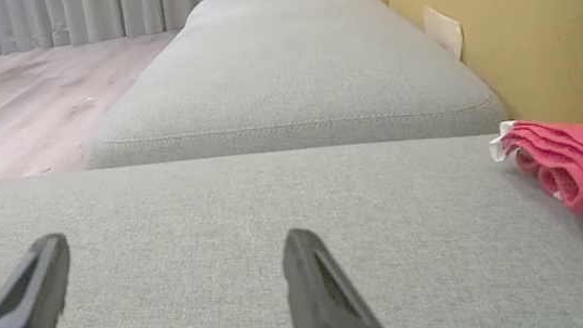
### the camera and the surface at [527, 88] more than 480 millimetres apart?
Yes

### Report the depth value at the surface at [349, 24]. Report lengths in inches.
The depth is 43.9 inches.

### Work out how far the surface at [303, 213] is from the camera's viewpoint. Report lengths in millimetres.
I'd estimate 364 millimetres.

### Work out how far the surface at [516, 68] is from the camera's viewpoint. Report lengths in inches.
30.2 inches from the camera.

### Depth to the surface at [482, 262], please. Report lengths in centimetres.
31.1 centimetres.

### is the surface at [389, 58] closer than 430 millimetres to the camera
No

